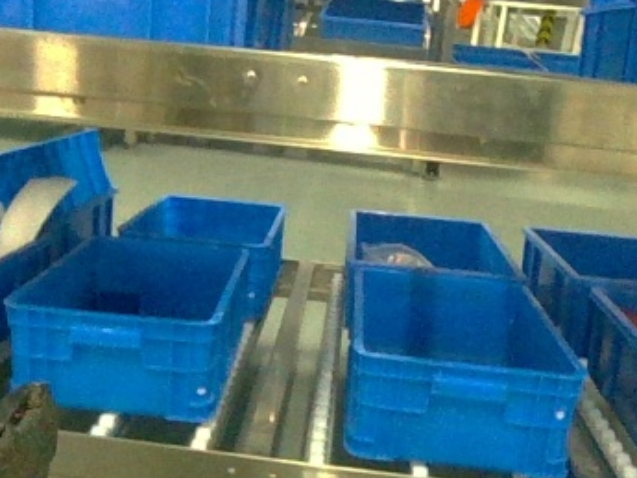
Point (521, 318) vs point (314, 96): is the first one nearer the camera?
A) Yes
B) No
B) No

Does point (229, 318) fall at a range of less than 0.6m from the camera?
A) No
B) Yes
A) No

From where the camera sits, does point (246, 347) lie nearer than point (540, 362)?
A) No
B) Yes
A) No

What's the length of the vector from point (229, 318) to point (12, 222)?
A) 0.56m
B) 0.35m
A) 0.56m

